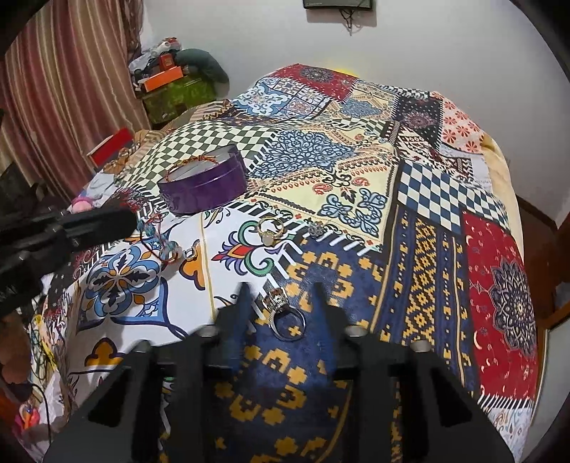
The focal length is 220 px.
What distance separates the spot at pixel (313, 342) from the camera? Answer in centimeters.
10.5 centimeters, roughly.
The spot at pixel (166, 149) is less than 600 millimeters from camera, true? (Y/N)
Y
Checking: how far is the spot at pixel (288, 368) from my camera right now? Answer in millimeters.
I'd say 93 millimeters.
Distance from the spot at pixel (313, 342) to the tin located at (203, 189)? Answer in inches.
My estimate is 5.7 inches.
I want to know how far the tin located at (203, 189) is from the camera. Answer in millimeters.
I'd estimate 178 millimeters.
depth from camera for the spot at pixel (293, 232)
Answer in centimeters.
Somewhere near 16.0 centimeters.
